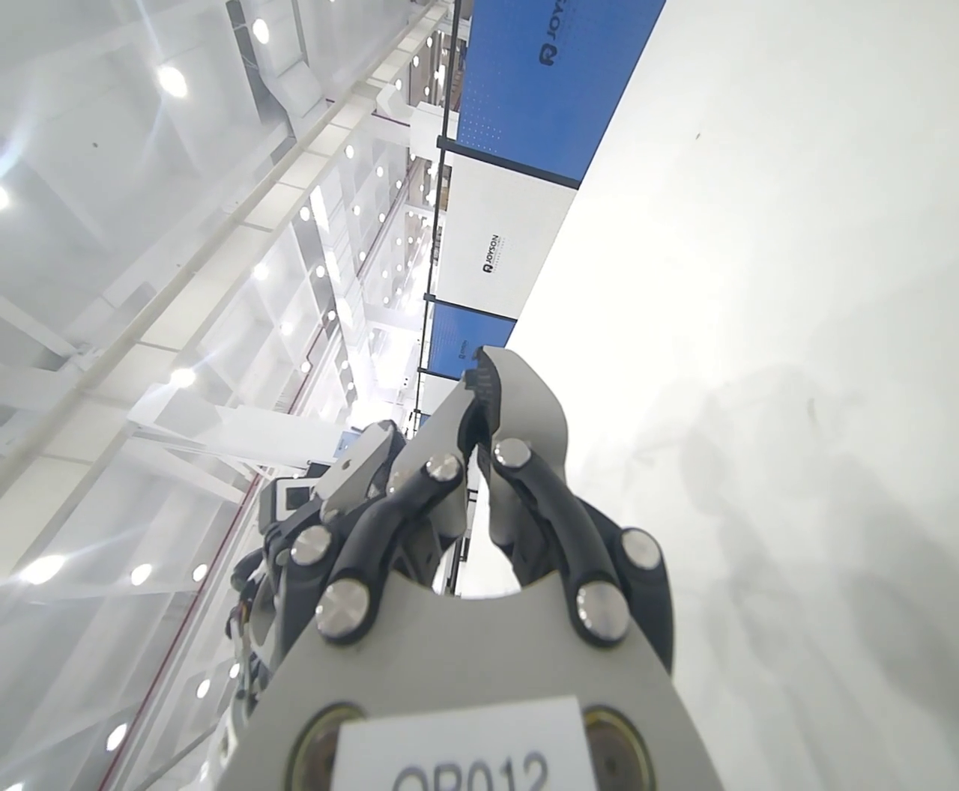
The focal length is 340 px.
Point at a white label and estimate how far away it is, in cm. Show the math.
Location: (530, 745)
Edges: (338, 743), (586, 743)
Size in the image = 586 - 338 = 248 px
Real size ≈ 3.5 cm
Depth = focal length · real size / size in the image = 340 · 3.5 / 248 = 4.8 cm
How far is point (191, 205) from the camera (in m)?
4.25
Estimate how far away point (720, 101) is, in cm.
18.1
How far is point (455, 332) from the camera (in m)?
3.43
